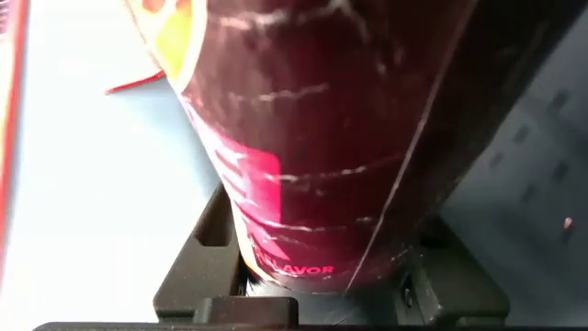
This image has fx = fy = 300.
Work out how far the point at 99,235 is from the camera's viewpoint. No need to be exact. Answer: 18 cm
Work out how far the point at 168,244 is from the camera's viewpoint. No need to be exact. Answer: 18 cm
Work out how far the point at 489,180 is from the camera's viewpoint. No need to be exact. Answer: 19 cm
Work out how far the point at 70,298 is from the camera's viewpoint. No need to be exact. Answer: 17 cm
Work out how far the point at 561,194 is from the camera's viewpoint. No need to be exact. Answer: 16 cm
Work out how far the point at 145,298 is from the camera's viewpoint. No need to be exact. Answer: 17 cm
